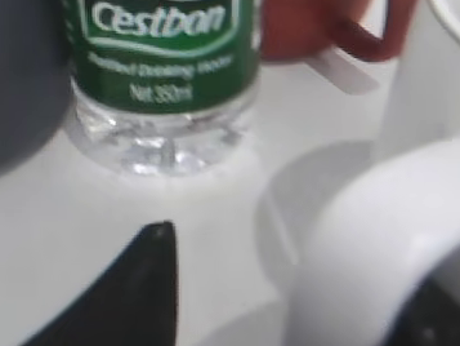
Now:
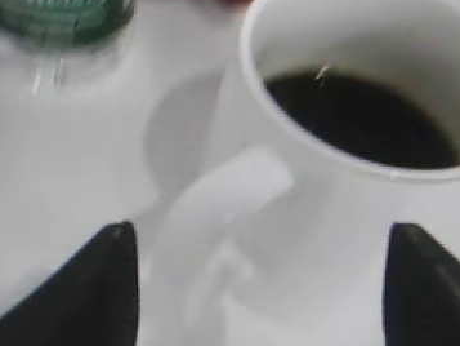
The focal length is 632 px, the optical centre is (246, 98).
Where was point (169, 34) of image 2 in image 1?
[296, 104]
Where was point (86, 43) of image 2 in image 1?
[207, 101]
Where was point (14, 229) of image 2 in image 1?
out of view
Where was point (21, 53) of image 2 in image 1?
[122, 124]
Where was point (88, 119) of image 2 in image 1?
[211, 208]
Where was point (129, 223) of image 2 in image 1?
on the gripper
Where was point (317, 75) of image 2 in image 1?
out of view
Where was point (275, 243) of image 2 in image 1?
out of view
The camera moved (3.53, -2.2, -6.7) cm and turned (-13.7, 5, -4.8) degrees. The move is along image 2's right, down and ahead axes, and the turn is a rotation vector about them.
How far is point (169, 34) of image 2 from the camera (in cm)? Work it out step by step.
In image 1: (296, 104)
Lens distortion: small
Without the rotation = (296, 104) rotated by (13.7, -5, 4.8) degrees = (247, -47)
Disparity in y = -47 − 34 = -81 px
Pixels from centre = -47 − 98 = -145 px
Depth = (focal length × move down − pixels from centre × move ahead) ÷ disparity = (632 × (-2.2) − (-145) × (-6.7)) ÷ (-81) = (-1390.4 − 971.5) ÷ (-81) = -2361.9 ÷ (-81) = 29.2 cm
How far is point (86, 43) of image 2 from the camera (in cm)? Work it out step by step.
In image 1: (207, 101)
Lens distortion: small
Without the rotation = (207, 101) rotated by (13.7, -5, 4.8) degrees = (155, -59)
Disparity in y = -59 − 43 = -102 px
Pixels from centre = -59 − 98 = -157 px
Depth = (focal length × move down − pixels from centre × move ahead) ÷ disparity = (632 × (-2.2) − (-157) × (-6.7)) ÷ (-102) = (-1390.4 − 1051.9) ÷ (-102) = -2442.3 ÷ (-102) = 23.9 cm
